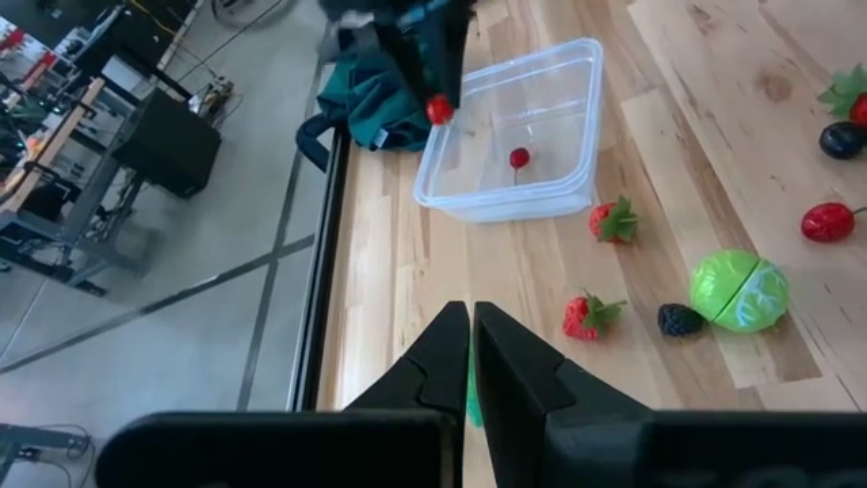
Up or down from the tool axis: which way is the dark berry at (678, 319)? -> The gripper should go down.
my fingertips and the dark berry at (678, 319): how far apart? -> My estimate: 0.235 metres.
